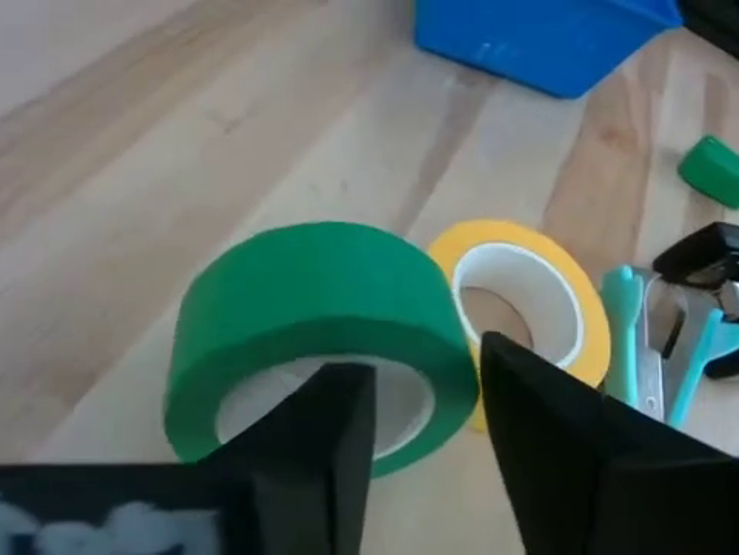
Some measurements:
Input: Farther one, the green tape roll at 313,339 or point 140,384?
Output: point 140,384
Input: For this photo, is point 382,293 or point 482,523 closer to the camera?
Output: point 382,293
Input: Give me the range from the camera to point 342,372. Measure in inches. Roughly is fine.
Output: 3
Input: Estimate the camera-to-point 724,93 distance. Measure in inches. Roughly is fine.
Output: 12
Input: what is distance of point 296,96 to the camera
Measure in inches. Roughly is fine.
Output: 8
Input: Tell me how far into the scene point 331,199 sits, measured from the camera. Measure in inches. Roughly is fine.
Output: 7
